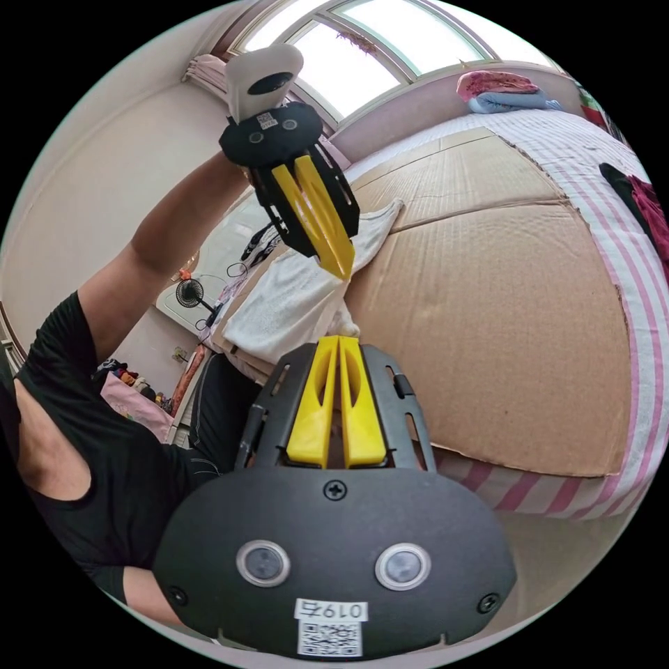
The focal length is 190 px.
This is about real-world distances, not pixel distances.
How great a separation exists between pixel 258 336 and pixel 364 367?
35.5 cm

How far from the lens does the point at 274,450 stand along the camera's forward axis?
0.058 meters

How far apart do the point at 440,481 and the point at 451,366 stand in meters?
0.107

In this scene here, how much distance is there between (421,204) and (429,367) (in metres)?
0.293

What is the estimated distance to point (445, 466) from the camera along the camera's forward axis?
0.358 feet

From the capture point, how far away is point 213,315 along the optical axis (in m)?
1.130

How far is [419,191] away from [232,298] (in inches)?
45.15

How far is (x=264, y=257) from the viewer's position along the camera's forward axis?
1183mm

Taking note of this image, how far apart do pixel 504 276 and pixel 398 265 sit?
128 mm

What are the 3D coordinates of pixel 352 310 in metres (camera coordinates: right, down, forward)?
(0.022, -0.035, 0.243)

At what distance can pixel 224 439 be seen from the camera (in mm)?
531

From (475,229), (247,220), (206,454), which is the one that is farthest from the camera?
(247,220)

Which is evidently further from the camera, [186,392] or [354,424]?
[186,392]

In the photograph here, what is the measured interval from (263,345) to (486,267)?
1.145ft

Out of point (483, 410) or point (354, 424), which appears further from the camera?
point (483, 410)

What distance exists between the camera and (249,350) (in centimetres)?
38.1

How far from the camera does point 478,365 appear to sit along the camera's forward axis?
0.386 ft

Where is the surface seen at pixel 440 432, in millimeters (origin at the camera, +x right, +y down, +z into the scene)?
(73, 65, 115)

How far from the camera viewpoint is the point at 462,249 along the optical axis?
171mm

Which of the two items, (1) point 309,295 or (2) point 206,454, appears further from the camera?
(2) point 206,454

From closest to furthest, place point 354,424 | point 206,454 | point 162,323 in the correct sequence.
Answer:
1. point 354,424
2. point 206,454
3. point 162,323

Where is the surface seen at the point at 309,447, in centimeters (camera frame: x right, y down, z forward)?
(-0.9, 3.7, 6.1)

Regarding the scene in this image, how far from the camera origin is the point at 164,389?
1.274m
